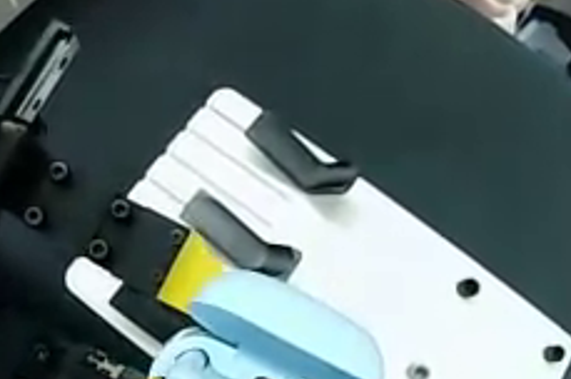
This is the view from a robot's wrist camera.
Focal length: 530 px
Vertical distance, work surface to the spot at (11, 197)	178 millimetres.
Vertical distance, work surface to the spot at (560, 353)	15 millimetres.
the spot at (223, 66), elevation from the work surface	0 millimetres.
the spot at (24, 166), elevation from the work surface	179 millimetres.
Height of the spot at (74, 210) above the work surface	175 millimetres.
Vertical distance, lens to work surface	309 millimetres.
